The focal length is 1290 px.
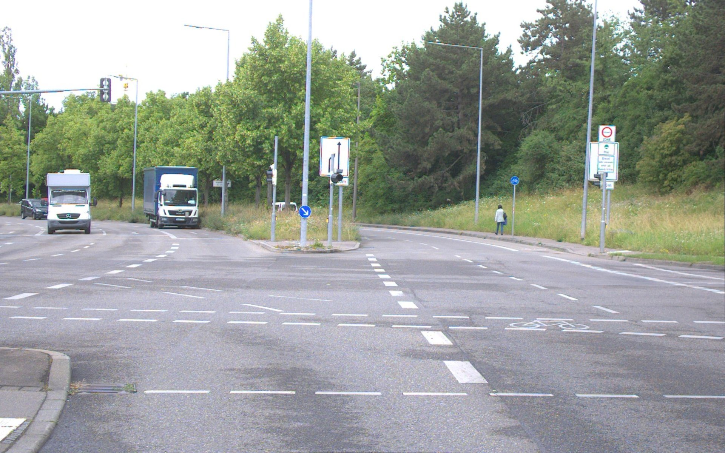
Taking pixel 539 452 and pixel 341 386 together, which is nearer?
pixel 539 452

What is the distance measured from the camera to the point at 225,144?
76.6 m

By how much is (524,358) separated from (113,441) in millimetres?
5687

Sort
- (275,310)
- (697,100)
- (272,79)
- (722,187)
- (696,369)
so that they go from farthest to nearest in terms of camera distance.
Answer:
(697,100) → (722,187) → (272,79) → (275,310) → (696,369)

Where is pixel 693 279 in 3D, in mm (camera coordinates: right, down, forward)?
(7517, 1302, 29211)

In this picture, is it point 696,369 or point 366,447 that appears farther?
point 696,369

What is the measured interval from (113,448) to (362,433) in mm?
1670

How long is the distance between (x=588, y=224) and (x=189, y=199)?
2644cm

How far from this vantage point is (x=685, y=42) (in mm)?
77643

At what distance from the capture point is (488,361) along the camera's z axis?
1250 centimetres

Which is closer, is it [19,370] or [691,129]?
[19,370]

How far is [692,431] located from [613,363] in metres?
3.78

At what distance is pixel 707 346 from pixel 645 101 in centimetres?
6764

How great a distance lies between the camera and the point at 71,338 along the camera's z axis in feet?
46.3

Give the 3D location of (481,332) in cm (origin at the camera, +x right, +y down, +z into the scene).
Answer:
(147, 133, 1570)

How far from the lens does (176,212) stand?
7690 cm

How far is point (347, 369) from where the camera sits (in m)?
11.8

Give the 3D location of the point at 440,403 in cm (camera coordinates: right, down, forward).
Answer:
(61, 138, 988)

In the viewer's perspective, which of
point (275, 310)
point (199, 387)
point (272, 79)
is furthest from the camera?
point (272, 79)

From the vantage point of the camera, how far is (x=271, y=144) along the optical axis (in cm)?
6138

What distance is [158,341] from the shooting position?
1394 cm

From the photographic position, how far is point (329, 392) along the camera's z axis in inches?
406

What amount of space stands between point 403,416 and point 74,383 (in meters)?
2.82
